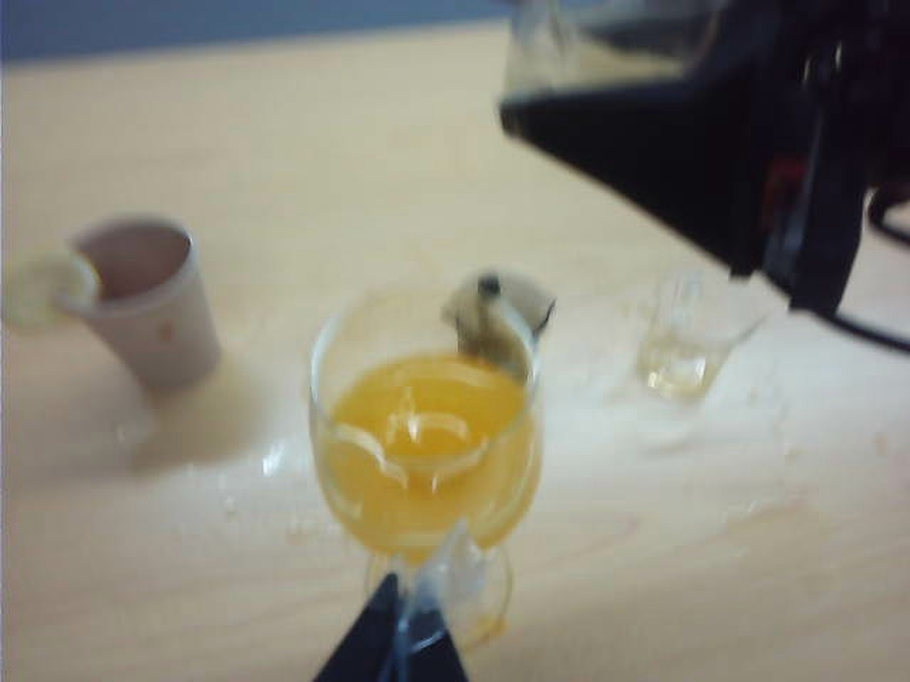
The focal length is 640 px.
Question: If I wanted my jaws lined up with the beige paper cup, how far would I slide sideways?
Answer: Left 16.1 cm

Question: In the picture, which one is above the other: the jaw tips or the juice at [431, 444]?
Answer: The juice at [431, 444]

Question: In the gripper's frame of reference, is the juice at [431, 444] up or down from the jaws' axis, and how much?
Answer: Down 5.4 cm

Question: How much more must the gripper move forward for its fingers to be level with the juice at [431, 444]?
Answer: 10.7 cm

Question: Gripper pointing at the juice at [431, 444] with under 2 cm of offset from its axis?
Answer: No

